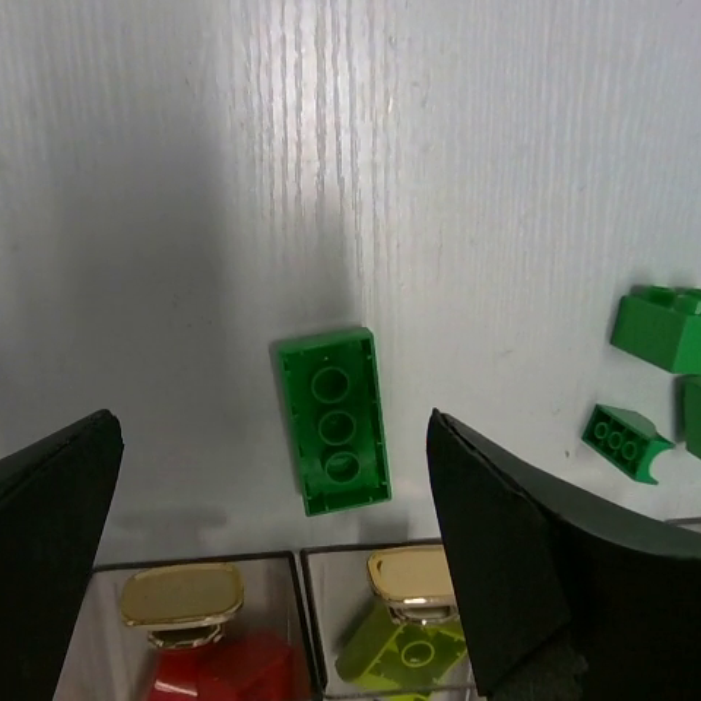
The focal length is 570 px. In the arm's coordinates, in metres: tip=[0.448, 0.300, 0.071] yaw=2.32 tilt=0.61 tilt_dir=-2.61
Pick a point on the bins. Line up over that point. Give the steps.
Bins: pixel (300, 586)
Spot straight below the gripper: (256, 365)
Offset right in the picture ~ 0.013 m
Offset up in the picture ~ -0.079 m
Picture right, in the arm's axes = (cos(yaw), sin(yaw)) = (cos(2.32), sin(2.32)) = (-0.681, 0.732)
Picture up, in the arm's axes = (-sin(yaw), cos(yaw)) = (-0.732, -0.681)
Move = offset right * picture right + offset up * picture up = 0.013 * (-0.681, 0.732) + (-0.079) * (-0.732, -0.681) = (0.049, 0.063) m
New position = tip + move = (0.448, 0.300) + (0.049, 0.063) = (0.497, 0.363) m
Length of the move = sqrt(0.049**2 + 0.063**2) = 0.080 m
Already lined up (within 0.02 m)? 0.080 >= 0.02, so no
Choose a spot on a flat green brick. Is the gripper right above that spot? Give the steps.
Flat green brick: pixel (333, 421)
Spot straight below the gripper: (256, 365)
Offset right in the picture ~ 0.025 m
Offset up in the picture ~ -0.020 m
Picture right, in the arm's axes = (cos(yaw), sin(yaw)) = (cos(2.32), sin(2.32)) = (-0.681, 0.732)
Picture up, in the arm's axes = (-sin(yaw), cos(yaw)) = (-0.732, -0.681)
Move = offset right * picture right + offset up * picture up = 0.025 * (-0.681, 0.732) + (-0.020) * (-0.732, -0.681) = (-0.002, 0.032) m
New position = tip + move = (0.448, 0.300) + (-0.002, 0.032) = (0.446, 0.332) m
Length of the move = sqrt((-0.002)**2 + 0.032**2) = 0.032 m
Lined up (within 0.02 m)? 0.032 >= 0.02, so no
